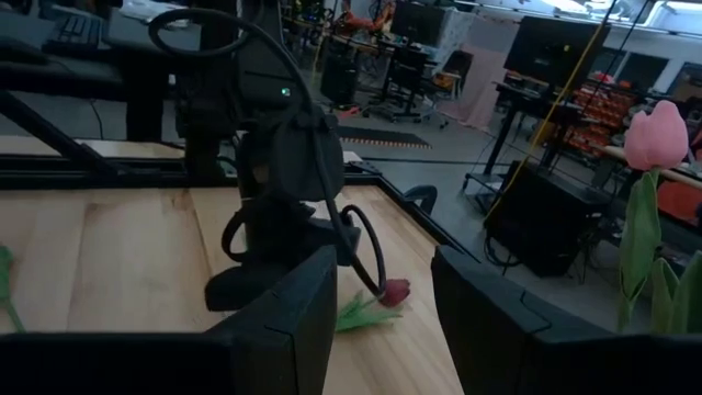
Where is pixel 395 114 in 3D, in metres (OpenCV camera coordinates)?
(0.550, -1.126, 4.743)

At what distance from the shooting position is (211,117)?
0.525 m

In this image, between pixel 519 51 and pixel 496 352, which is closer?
pixel 496 352

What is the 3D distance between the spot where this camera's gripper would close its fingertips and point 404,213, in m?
0.602

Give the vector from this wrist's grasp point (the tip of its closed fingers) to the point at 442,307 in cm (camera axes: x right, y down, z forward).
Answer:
(1.3, 1.0, -1.4)

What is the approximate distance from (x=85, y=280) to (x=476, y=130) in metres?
5.459

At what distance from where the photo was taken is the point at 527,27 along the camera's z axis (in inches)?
108.58

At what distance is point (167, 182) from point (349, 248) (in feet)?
1.300

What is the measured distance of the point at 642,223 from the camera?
0.731 feet

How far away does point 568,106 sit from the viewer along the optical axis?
2.599 metres

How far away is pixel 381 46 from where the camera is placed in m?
4.800

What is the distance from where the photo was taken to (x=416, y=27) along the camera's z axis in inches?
179.78

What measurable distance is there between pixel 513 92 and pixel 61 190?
3001 mm

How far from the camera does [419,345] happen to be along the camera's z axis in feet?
1.370

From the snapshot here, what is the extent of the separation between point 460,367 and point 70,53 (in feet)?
3.494

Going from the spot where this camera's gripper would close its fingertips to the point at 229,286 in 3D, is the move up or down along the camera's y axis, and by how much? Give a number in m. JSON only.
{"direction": "down", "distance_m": 0.047}

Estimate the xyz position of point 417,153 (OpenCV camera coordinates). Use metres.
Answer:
(0.662, -0.483, 3.731)

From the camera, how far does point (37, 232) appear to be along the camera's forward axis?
0.418 meters

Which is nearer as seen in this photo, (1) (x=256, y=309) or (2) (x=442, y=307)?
(1) (x=256, y=309)

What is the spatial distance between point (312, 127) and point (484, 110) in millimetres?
5417

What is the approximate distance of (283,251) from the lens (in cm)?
32.3

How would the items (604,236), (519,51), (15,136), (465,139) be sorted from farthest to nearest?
(465,139)
(519,51)
(604,236)
(15,136)

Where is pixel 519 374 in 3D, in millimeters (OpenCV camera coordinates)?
(28, 30, 60)

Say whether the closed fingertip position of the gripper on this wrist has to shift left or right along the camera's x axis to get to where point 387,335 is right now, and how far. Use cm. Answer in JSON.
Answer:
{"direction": "right", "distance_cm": 2.9}

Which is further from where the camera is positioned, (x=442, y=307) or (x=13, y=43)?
(x=13, y=43)

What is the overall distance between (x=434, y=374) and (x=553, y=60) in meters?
2.777

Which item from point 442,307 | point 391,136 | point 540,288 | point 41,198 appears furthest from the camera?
point 391,136
